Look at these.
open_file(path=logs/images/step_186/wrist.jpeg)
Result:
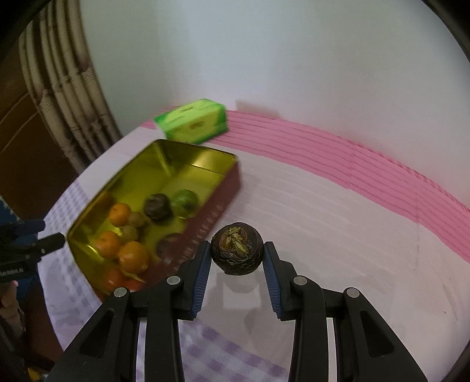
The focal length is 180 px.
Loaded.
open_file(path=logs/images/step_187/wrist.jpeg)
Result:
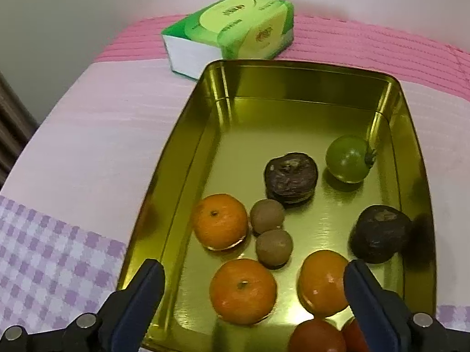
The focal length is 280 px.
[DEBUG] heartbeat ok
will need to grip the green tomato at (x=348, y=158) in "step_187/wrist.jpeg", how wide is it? 4 cm
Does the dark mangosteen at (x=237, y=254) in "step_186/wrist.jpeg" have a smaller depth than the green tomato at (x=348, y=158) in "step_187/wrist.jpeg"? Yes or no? Yes
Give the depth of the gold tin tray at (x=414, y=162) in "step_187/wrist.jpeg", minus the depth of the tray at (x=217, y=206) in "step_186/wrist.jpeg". -4 cm
